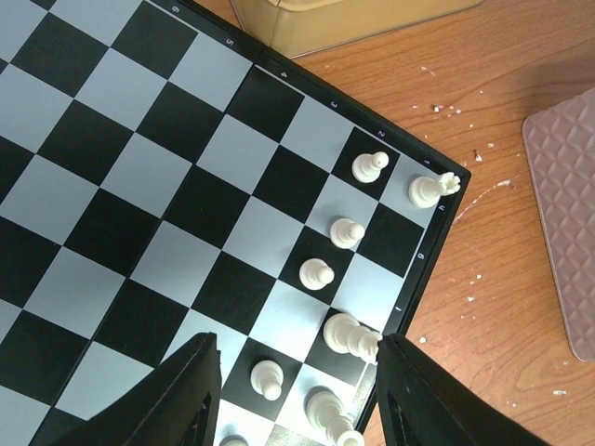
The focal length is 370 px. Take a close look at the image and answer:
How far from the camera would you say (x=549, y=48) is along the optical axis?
260 mm

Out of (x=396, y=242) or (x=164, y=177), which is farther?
(x=396, y=242)

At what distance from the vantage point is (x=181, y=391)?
65 mm

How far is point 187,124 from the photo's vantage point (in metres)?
0.183

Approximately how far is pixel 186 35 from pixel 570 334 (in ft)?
0.975

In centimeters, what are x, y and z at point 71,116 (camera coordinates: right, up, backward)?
(-10.6, 5.1, -17.2)

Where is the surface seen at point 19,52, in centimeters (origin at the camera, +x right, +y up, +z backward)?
(-13.0, 8.1, -16.9)

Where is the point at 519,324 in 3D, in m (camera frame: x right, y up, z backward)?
(0.146, -0.065, -0.233)

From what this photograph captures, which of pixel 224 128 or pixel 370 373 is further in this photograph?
pixel 224 128

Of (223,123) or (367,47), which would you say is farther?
(367,47)

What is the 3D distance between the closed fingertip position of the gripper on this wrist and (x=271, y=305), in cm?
8.9

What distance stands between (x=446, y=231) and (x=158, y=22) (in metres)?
0.193

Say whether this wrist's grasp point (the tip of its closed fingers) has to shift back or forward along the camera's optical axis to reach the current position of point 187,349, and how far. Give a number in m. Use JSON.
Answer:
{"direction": "back", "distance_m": 0.017}

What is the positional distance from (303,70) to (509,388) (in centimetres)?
23.2

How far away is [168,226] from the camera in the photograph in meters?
0.176

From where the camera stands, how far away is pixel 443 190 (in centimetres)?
18.2

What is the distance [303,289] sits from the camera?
18.7 cm

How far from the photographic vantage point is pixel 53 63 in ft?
0.565

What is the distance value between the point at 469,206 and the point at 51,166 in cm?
23.5

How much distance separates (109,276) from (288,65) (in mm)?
142

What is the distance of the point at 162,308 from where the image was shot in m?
0.172

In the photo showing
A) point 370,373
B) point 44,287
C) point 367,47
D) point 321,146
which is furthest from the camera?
point 367,47

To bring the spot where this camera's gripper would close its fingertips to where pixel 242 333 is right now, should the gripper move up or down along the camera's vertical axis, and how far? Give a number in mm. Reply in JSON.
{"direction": "down", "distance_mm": 19}

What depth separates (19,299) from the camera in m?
0.160

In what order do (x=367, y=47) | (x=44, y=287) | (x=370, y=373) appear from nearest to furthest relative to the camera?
1. (x=370, y=373)
2. (x=44, y=287)
3. (x=367, y=47)

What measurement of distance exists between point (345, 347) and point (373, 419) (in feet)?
0.325

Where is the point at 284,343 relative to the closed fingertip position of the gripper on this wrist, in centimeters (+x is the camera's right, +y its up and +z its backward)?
(-0.7, -2.5, -8.8)
